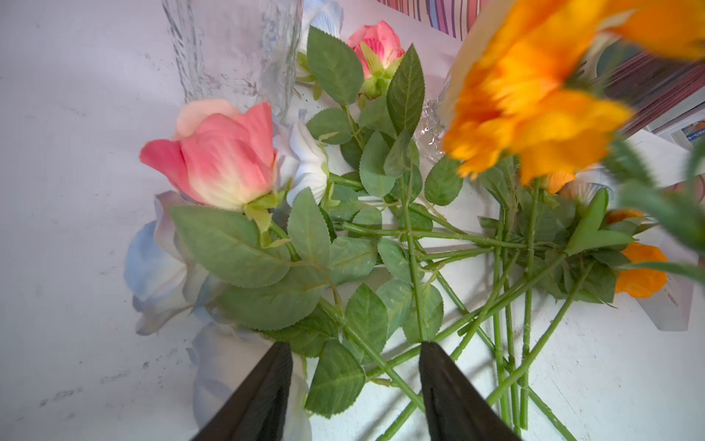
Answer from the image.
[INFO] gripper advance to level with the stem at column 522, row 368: 7 centimetres
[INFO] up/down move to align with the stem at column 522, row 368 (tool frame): 12 centimetres down
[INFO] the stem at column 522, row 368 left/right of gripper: Right
